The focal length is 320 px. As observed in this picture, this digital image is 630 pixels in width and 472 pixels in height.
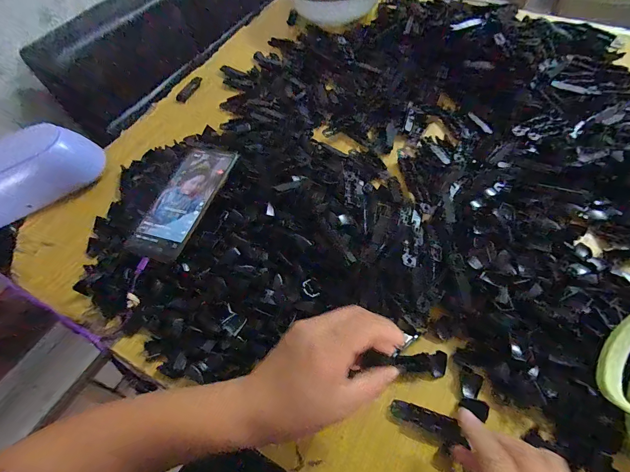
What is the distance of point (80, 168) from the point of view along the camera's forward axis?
51.1cm

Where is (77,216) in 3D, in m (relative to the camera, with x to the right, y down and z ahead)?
(-0.328, -0.027, 0.437)

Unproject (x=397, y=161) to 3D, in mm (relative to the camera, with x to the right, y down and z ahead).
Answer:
(116, -105, 445)

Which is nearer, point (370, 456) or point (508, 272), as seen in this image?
point (370, 456)

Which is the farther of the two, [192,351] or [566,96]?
[566,96]

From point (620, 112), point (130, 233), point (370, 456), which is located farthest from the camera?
point (620, 112)

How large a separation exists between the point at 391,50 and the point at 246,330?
501 millimetres

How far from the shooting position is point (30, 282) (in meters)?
0.40

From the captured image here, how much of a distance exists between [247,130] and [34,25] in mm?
729

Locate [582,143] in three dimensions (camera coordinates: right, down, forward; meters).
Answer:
(0.345, -0.119, 0.409)

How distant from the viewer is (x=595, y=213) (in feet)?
1.25

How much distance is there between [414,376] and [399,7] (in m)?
0.67

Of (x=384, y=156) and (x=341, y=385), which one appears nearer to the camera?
(x=341, y=385)

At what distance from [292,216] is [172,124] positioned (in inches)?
11.33

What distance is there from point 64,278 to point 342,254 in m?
0.38

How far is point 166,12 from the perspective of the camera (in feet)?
3.08

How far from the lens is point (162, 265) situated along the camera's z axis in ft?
1.16

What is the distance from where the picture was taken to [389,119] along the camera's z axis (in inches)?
18.59

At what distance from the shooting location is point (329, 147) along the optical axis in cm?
45.8

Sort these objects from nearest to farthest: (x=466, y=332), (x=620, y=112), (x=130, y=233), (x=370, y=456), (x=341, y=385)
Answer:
(x=341, y=385), (x=370, y=456), (x=466, y=332), (x=130, y=233), (x=620, y=112)

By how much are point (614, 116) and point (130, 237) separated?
64.4 cm

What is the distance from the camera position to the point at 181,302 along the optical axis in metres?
0.34

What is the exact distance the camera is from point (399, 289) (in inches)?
12.55
